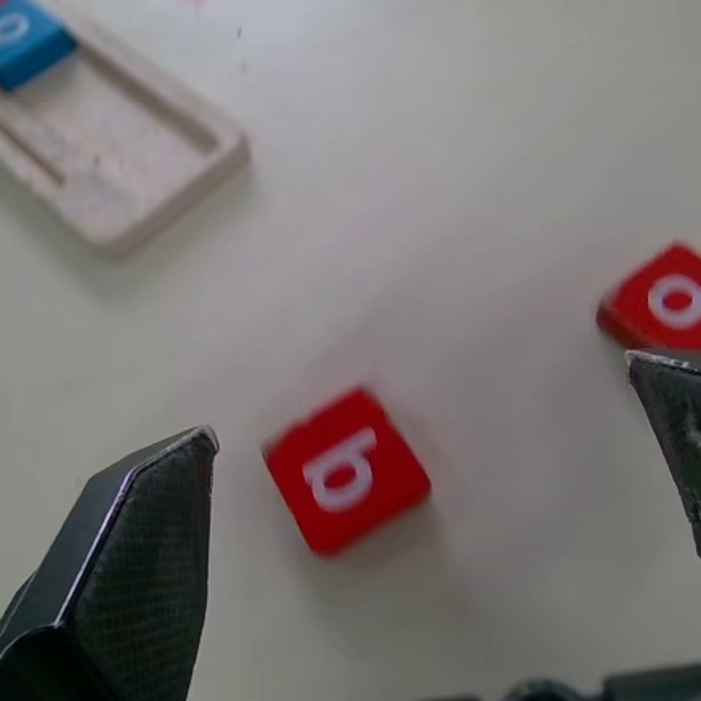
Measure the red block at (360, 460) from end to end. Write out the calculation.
Physical span: about 3.0 cm
Endpoints: (288, 504), (401, 437)
Span in the image = sqrt((401 - 288)^2 + (504 - 437)^2) = 131 px
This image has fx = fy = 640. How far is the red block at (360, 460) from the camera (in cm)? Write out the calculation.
Depth = focal length * physical span / span in the image = 640 * 3.0 / 131 = 14.7 cm
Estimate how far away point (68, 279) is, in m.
0.18
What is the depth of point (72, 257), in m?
0.18
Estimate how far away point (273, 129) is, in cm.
20.4
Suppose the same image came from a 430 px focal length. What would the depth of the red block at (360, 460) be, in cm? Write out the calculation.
Depth = focal length * physical span / span in the image = 430 * 3.0 / 131 = 9.8 cm
